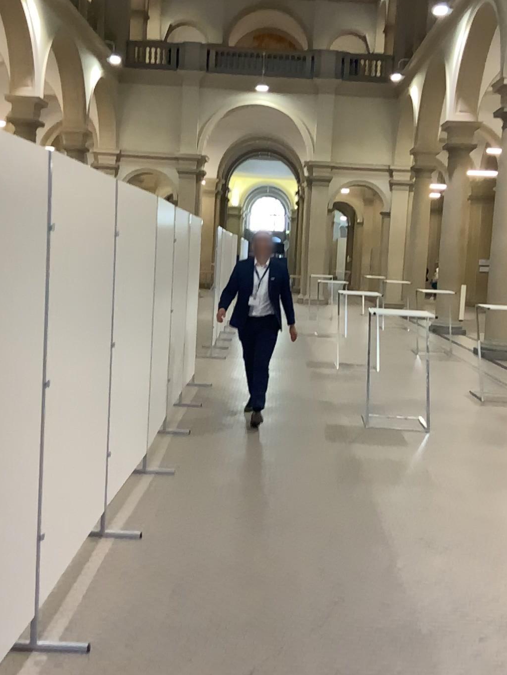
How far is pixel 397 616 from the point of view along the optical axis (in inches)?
140

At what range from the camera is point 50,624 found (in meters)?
3.36

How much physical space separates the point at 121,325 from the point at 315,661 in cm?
218

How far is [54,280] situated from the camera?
316 centimetres

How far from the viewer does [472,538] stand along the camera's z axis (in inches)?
179

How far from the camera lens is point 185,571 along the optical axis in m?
3.97

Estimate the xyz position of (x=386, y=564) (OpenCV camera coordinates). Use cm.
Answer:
(69, 117, 414)

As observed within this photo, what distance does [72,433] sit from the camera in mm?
3613

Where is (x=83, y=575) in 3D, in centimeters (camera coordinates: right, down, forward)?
(-80, 113, 387)

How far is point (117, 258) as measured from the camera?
4.38 meters

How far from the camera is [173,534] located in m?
4.47

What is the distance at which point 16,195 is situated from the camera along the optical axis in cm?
267

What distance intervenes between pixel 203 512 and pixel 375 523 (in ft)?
3.37

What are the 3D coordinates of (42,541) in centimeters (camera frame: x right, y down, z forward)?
(-87, 85, 339)
